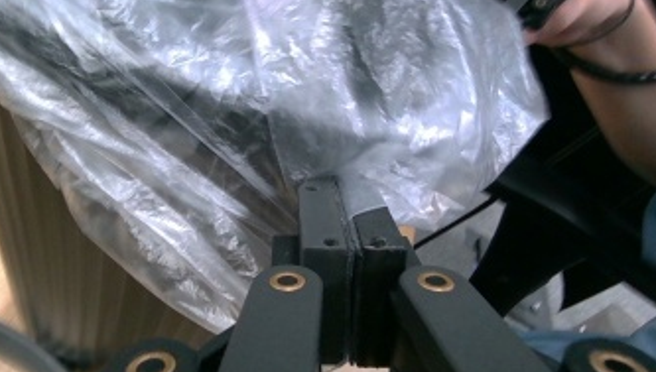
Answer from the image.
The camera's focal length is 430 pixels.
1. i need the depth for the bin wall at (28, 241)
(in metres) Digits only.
0.183
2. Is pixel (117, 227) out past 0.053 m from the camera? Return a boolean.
true
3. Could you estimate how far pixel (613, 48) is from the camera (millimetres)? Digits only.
343
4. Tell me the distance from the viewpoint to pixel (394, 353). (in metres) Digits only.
0.084
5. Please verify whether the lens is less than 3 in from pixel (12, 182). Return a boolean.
false
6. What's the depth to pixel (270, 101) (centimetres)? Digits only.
10.7
